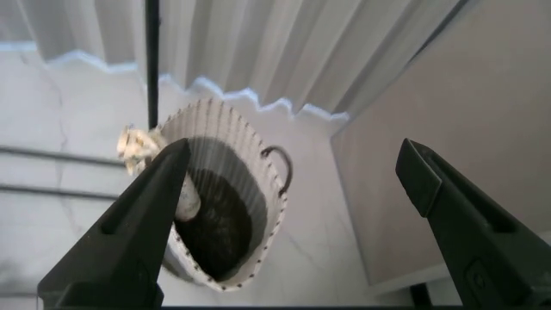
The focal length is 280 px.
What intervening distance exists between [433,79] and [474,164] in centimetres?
38.3

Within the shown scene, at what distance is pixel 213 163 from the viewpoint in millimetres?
1006

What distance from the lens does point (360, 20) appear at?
47.12 inches

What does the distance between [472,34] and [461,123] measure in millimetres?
323

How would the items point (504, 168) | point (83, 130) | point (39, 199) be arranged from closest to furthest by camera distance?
point (504, 168) → point (39, 199) → point (83, 130)

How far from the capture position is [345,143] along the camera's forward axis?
58.02 inches

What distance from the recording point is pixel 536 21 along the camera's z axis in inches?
31.23

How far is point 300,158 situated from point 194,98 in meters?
0.616

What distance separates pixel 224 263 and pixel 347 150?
831 millimetres

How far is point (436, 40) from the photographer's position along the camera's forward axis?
1101 mm

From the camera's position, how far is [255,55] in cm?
132.2

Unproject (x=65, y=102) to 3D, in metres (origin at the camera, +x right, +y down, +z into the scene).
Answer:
(-0.866, -0.224, 1.160)

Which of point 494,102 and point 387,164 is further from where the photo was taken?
point 387,164

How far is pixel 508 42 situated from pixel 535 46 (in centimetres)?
8.1

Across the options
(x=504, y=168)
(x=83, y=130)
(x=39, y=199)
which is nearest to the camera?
(x=504, y=168)

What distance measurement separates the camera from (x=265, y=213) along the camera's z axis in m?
0.844

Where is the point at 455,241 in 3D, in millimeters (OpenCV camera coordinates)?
(98, 46, 146)

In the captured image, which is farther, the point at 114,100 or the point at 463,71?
the point at 114,100

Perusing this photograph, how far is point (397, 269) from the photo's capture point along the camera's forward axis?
1.039m

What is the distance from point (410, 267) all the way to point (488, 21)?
88.8cm

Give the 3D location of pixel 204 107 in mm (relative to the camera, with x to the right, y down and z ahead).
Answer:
(-203, -144, 834)

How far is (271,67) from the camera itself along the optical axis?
4.436 ft

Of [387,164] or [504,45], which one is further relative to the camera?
[387,164]
